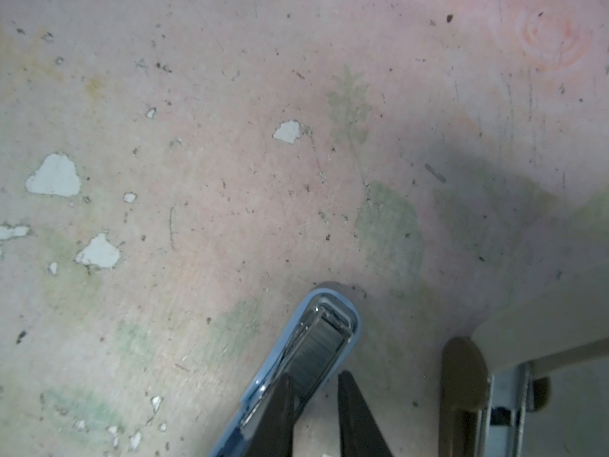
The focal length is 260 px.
In the left-right direction, the open stapler near column 326, row 316 is displaced from the claw by 8 mm right.
In the left-right direction, the staples near column 316, row 352 are displaced from the claw by 3 mm right.
Measured from the camera, the open stapler near column 326, row 316 is 113 mm away.
The camera is separated from the staples near column 316, row 352 by 112 mm.
In the end effector's frame, the open stapler near column 326, row 316's up/down displacement from the approach line is 8 mm up.
